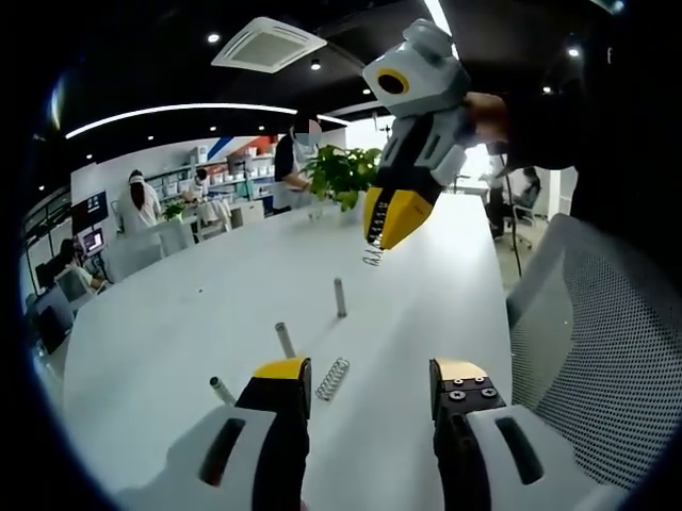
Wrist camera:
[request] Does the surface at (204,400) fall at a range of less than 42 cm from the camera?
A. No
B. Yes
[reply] B
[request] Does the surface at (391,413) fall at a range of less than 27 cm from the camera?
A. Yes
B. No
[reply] A
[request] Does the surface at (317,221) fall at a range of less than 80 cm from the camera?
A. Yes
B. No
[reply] B
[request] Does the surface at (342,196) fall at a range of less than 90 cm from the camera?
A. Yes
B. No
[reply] A
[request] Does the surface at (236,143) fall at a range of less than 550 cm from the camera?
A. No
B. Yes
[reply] B
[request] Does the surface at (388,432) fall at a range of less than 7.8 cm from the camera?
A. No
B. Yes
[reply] A
